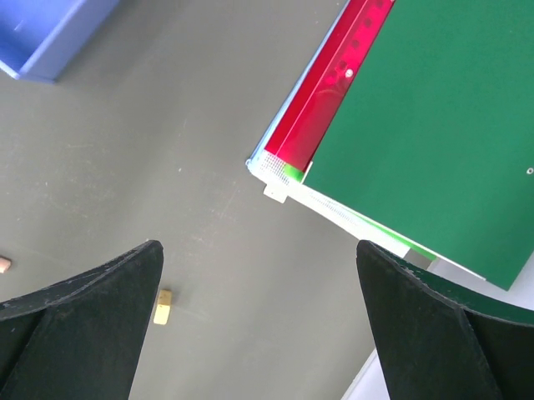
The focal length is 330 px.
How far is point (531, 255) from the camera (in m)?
0.390
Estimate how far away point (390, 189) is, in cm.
35.8
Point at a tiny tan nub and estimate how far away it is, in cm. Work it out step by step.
Location: (165, 295)
Opposite edges: (160, 324), (166, 290)
Span in the image = √((166 - 160)² + (324 - 290)²) = 35 px
Physical span ≈ 3.7 cm
Distance = focal length · physical span / span in the image = 330 · 3.7 / 35 = 34.9 cm
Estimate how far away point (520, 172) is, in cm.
36.0
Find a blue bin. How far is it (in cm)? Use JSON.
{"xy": [30, 37], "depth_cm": 27.8}
